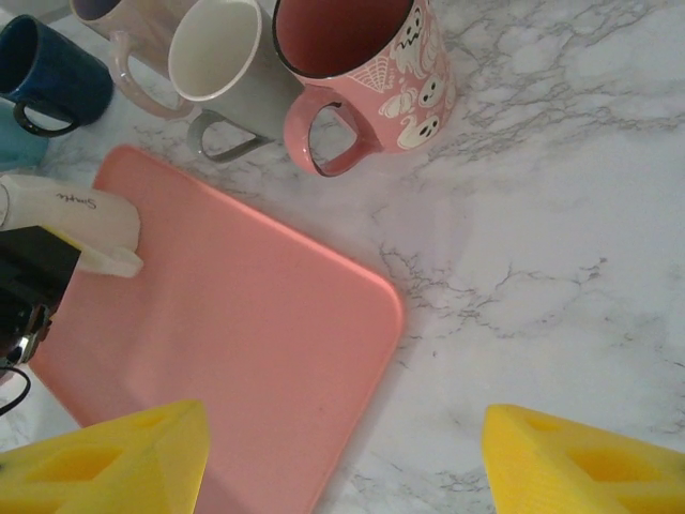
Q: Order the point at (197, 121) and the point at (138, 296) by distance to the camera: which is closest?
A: the point at (197, 121)
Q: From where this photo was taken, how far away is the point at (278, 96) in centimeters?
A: roughly 30.4 cm
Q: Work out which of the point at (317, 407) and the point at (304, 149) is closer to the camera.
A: the point at (304, 149)
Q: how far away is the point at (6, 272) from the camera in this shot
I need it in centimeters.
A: roughly 27.4 cm
